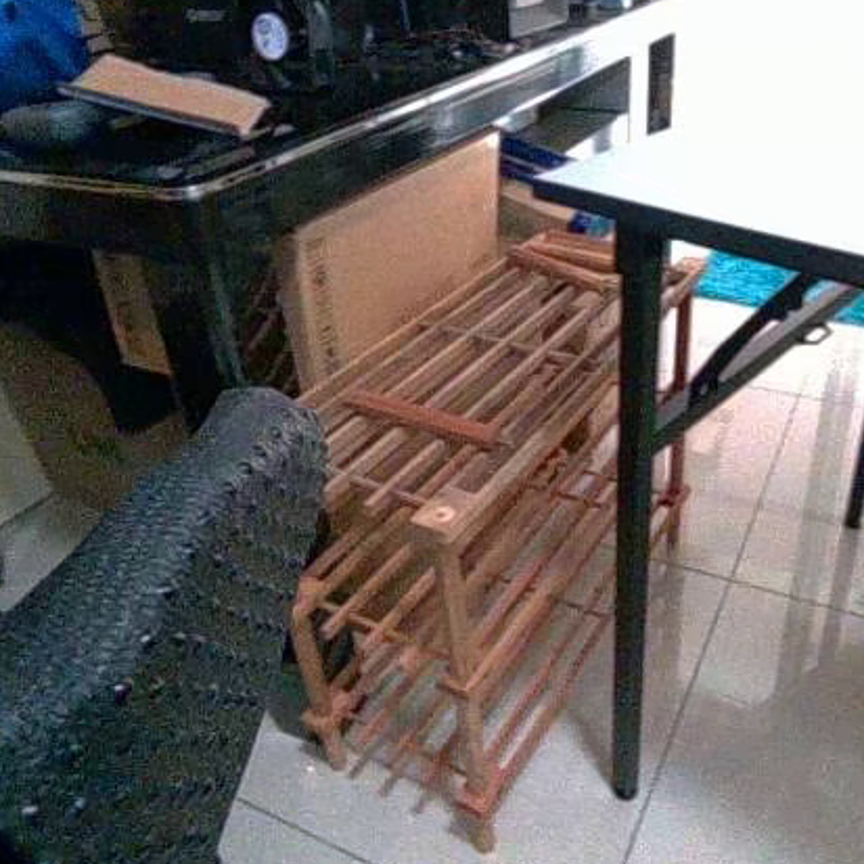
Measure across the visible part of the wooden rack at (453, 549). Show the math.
Physical span ≈ 57.1 cm
Opposite edges: (443, 787), (466, 286)
Span in the image = sqrt((466 - 443)^2 + (787 - 286)^2) = 502 px
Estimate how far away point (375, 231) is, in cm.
92.2
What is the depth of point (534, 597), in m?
0.86
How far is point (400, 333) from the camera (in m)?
0.91
